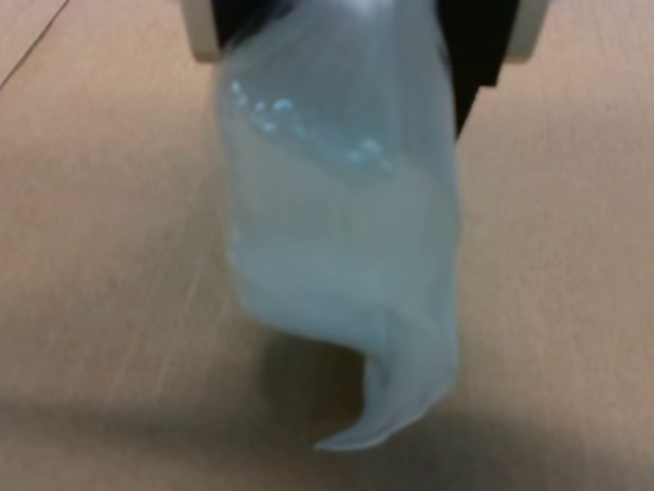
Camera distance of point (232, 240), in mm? Maybe 107 mm.
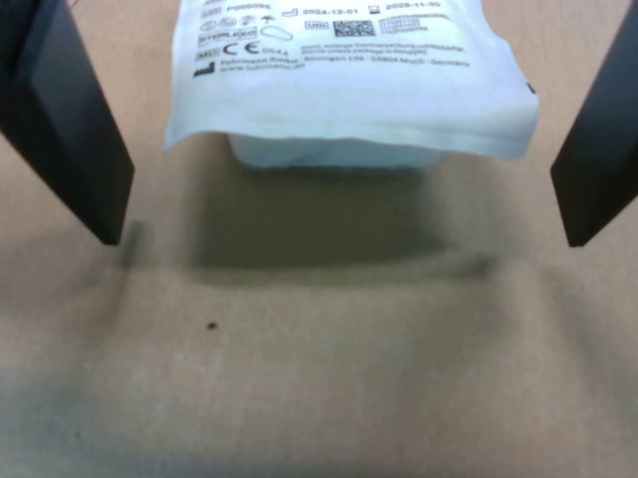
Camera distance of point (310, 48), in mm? Maybe 121 mm.
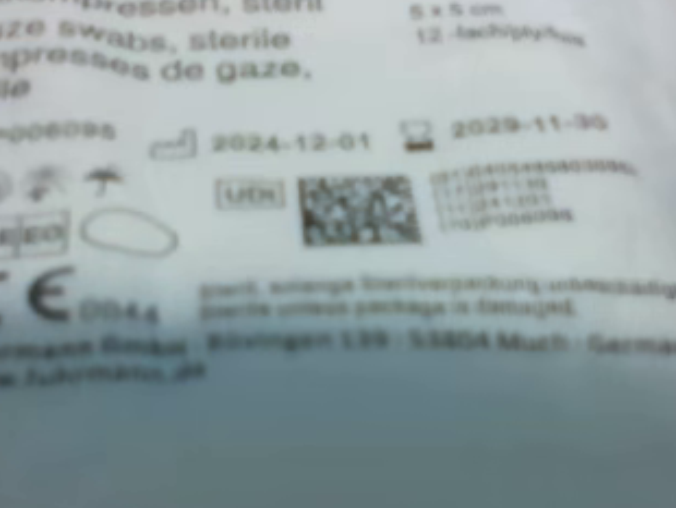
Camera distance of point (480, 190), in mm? Maybe 95 mm.
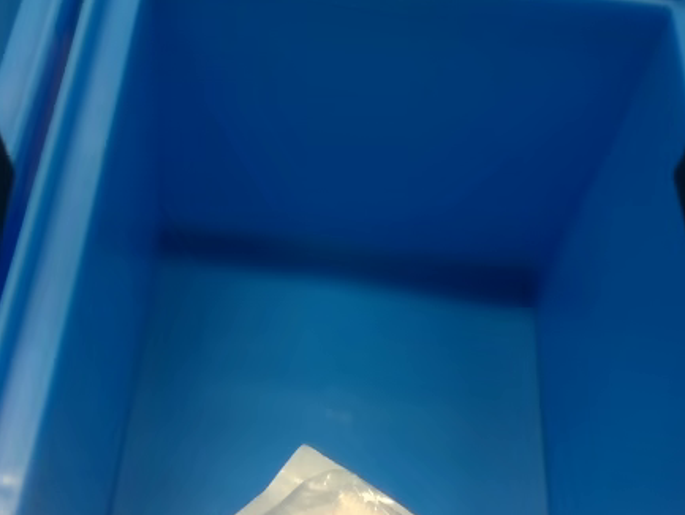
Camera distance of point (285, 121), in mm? Maybe 312 mm.
